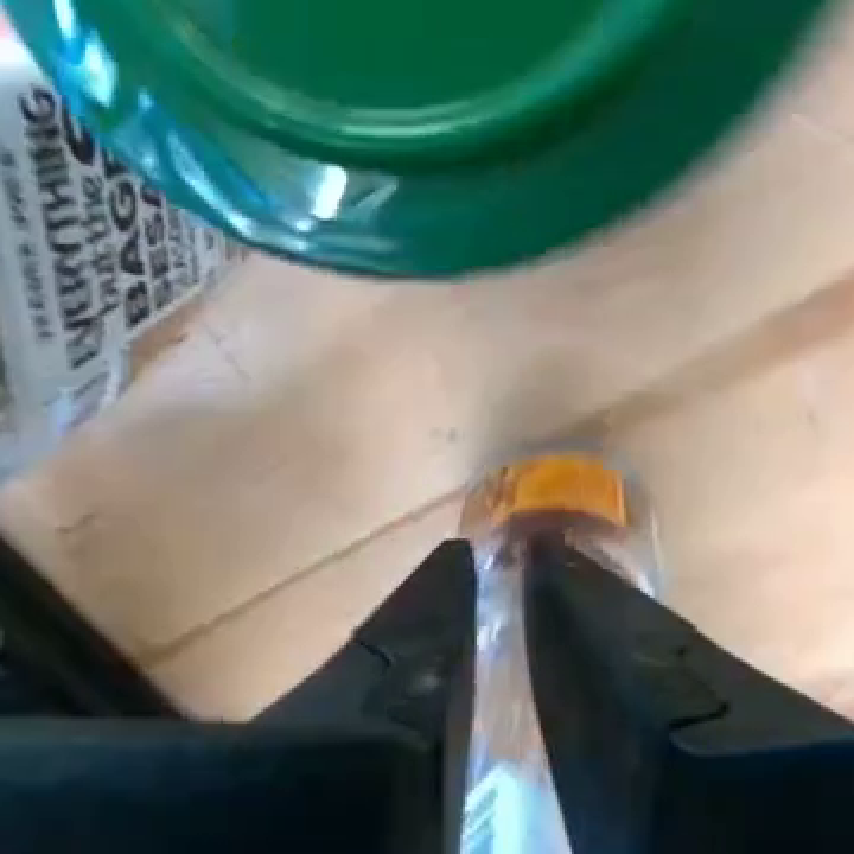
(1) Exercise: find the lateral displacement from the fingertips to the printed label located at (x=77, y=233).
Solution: 54 mm left
